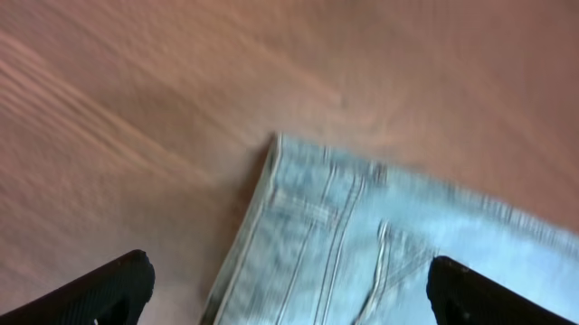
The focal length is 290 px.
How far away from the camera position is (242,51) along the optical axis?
240 mm

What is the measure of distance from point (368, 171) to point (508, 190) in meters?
0.157

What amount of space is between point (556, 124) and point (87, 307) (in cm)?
41.9

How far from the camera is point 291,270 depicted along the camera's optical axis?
0.243m

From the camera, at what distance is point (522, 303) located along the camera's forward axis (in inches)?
2.48

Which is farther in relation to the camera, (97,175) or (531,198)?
(531,198)

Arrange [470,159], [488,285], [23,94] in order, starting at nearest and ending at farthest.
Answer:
[488,285]
[23,94]
[470,159]

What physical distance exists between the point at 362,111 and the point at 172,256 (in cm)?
19.8

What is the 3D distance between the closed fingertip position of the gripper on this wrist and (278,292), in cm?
16.2

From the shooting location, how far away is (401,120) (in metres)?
0.270

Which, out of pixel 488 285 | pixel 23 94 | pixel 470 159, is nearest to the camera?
pixel 488 285

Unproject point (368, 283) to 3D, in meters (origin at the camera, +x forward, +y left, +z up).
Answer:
(0.258, -0.069, -0.106)

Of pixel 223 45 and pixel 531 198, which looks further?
pixel 531 198

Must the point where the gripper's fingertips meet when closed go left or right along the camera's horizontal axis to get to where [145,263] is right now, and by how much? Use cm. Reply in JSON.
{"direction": "left", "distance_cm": 4.6}

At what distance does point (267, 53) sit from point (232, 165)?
0.098 m

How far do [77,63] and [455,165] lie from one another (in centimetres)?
33.1

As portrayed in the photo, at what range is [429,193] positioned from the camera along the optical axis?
0.900 feet

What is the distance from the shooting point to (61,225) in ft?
0.682

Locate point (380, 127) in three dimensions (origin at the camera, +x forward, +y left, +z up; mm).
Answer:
(265, -81, 32)

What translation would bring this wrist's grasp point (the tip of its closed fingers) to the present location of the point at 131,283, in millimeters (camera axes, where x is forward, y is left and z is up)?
(-11, 45, -1)

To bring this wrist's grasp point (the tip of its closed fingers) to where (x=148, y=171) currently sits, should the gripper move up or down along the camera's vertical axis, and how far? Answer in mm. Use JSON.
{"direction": "up", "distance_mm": 28}

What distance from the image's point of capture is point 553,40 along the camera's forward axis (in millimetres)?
313

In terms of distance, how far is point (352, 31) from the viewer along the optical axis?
0.262 m

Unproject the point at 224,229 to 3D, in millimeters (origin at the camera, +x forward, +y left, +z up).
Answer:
(233, 52, -53)

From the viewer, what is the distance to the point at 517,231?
0.970 ft

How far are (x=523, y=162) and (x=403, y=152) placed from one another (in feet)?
0.461

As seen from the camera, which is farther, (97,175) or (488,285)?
(97,175)
